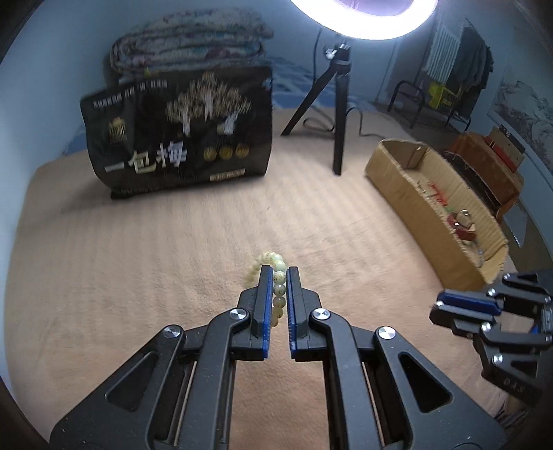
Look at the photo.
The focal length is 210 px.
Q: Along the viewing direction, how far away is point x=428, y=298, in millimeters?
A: Estimated at 199 millimetres.
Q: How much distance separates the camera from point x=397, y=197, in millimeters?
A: Point x=397, y=197 sits about 265 millimetres away.
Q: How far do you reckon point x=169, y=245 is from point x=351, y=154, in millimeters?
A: About 339 millimetres.
